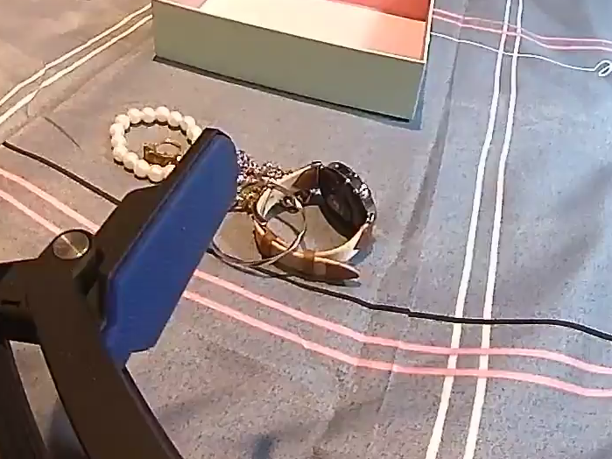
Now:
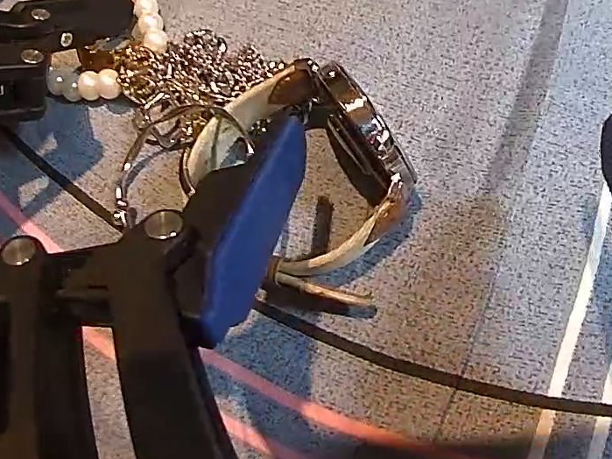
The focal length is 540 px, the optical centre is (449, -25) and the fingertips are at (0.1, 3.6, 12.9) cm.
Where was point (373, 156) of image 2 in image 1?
[360, 203]
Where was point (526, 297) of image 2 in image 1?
[436, 278]
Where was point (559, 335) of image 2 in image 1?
[455, 293]
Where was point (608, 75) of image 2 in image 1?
[467, 185]
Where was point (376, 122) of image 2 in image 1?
[362, 189]
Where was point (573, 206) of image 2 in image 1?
[454, 241]
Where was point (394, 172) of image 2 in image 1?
[369, 215]
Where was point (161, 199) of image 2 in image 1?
[229, 234]
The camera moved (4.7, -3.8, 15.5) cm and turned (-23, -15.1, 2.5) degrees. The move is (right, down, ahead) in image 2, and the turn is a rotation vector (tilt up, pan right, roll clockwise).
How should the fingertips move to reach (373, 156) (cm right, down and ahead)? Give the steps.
Same point in image 1: (360, 203)
Lens distortion: too large to triangulate
Depth by eye ~ 12.6 cm
Right of the camera ~ -1.9 cm
Down from the camera ~ 4.4 cm
From the fingertips = (right, down, depth) - fingertips = (-1.9, 4.4, 12.6) - (0.1, 3.6, 12.9) = (-2.0, 0.8, -0.3) cm
Is that point where the fingertips would close? yes
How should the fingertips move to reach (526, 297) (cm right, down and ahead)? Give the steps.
Same point in image 1: (436, 278)
Lens distortion: noticeable, but triangulation still works here
Corrected for the turn = (436, 278) rotated by (23, 15.1, -2.5) degrees = (583, 36)
Disparity in y = 36 - 297 = -261 px
Pixels from centre = 36 - (-25) = 61 px
Depth = (focal length * move down - pixels from centre * move ahead) / disparity = (540 * (-3.8) - 61 * 15.5) / (-261) = (-2052 - 945.5) / (-261) = -2997.5 / (-261) = 11.5 cm
Right of the camera ~ 1.9 cm
Down from the camera ~ 7.9 cm
From the fingertips = (right, down, depth) - fingertips = (1.9, 7.9, 11.5) - (0.1, 3.6, 12.9) = (1.8, 4.3, -1.4) cm
Is that point where the fingertips would close? no
